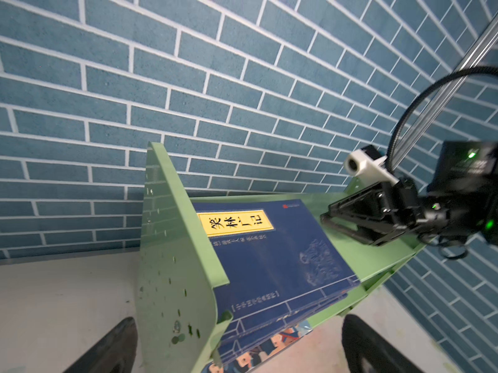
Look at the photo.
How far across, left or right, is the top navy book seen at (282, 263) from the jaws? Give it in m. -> right by 0.049
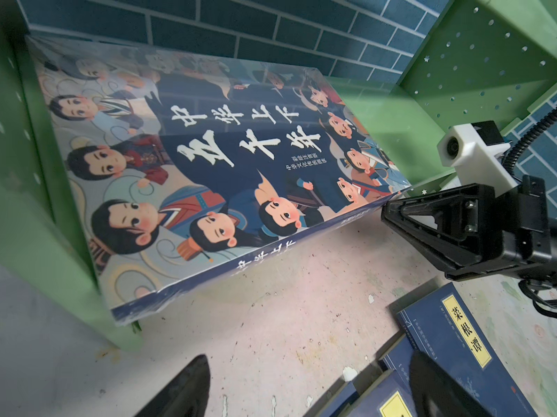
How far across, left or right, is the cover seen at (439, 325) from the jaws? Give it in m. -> right by 0.188
